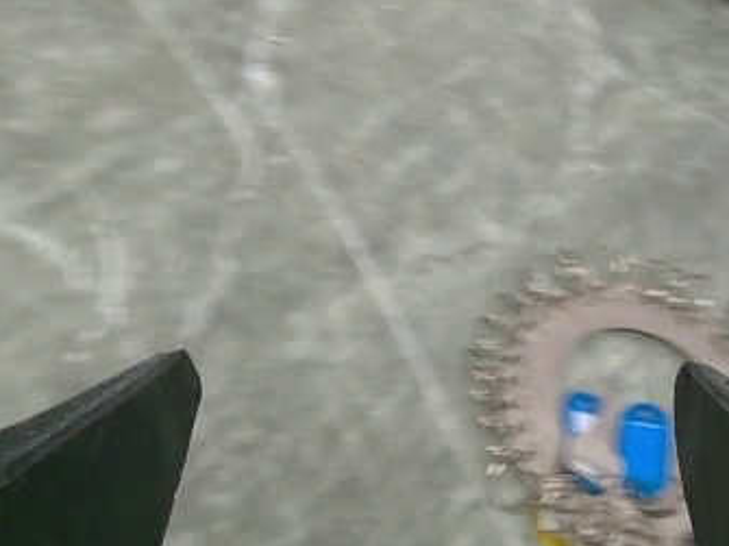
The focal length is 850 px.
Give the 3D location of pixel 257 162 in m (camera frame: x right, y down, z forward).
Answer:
(-0.048, -0.052, 0.405)

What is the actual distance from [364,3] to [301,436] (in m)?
0.269

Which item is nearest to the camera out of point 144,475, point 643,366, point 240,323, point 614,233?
point 144,475

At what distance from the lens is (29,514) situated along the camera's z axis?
9.9 cm

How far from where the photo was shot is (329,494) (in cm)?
32.1

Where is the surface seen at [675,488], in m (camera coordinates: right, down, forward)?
(0.132, 0.092, 0.349)

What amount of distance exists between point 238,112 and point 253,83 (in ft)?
0.071

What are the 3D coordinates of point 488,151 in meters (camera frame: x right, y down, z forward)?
(0.066, -0.064, 0.444)

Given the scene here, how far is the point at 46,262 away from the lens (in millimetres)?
352

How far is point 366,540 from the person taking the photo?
1.028ft

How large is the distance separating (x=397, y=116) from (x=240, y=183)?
96mm

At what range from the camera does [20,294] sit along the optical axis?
342 mm

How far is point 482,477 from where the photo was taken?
0.337 m

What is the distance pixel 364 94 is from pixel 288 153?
0.062m

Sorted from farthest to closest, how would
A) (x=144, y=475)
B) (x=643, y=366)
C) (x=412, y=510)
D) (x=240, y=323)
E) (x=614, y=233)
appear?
(x=614, y=233), (x=643, y=366), (x=240, y=323), (x=412, y=510), (x=144, y=475)

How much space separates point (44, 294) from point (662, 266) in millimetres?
288

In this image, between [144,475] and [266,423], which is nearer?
[144,475]

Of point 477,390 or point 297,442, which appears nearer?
point 297,442

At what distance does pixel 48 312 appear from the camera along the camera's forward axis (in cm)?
34.0

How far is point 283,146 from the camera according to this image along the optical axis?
16.30 inches

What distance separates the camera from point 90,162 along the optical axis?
1.259 feet

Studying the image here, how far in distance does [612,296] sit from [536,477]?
0.358 ft

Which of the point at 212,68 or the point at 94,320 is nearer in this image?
the point at 94,320
